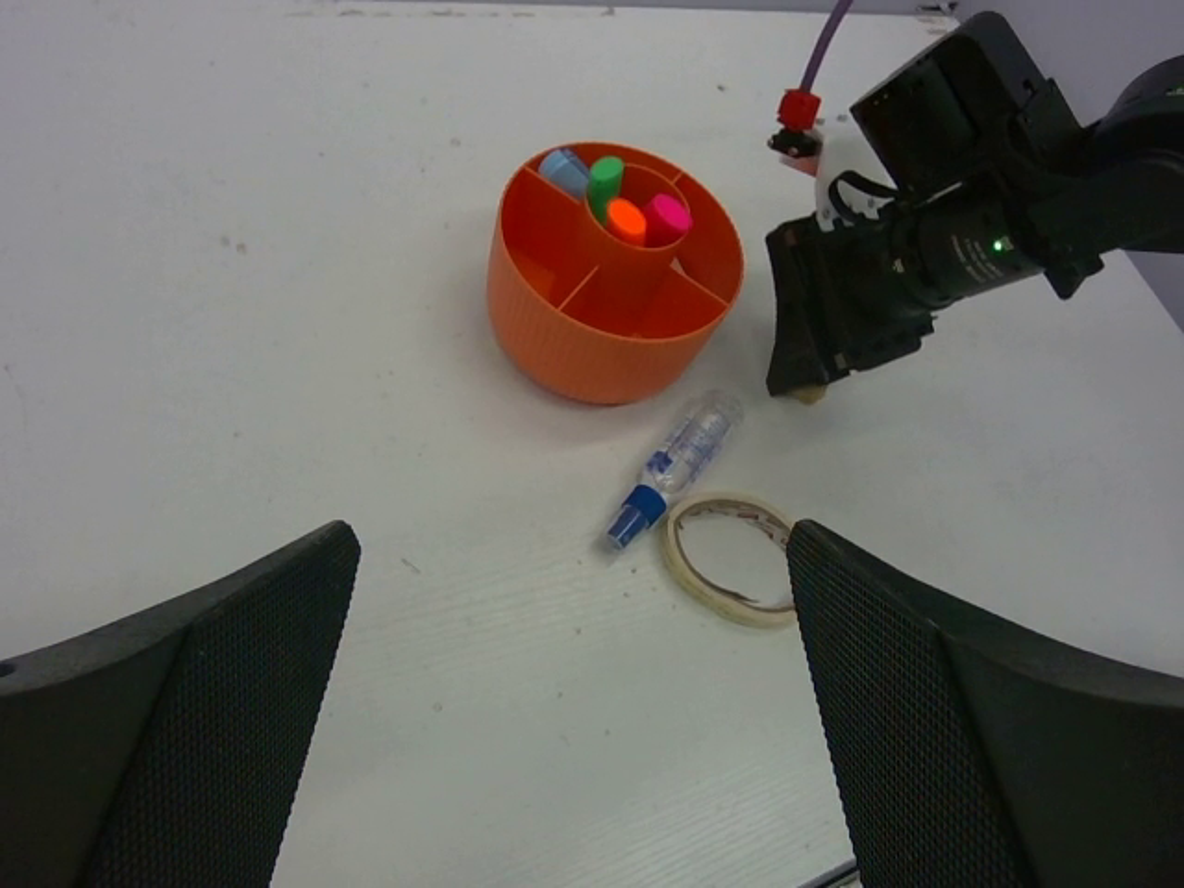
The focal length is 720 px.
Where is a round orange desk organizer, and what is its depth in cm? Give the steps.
Position in the image: (585, 337)
Edge pixels: (492, 245), (731, 305)
Apparent size = sqrt((731 - 492)^2 + (305 - 245)^2) = 246 px
Real size: about 13.9 cm
Depth = focal length * real size / apparent size = 720 * 13.9 / 246 = 40.7 cm
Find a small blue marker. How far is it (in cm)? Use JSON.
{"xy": [561, 167], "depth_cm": 42.1}
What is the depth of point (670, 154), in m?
0.599
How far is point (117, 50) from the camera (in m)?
0.499
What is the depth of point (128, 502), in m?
0.376
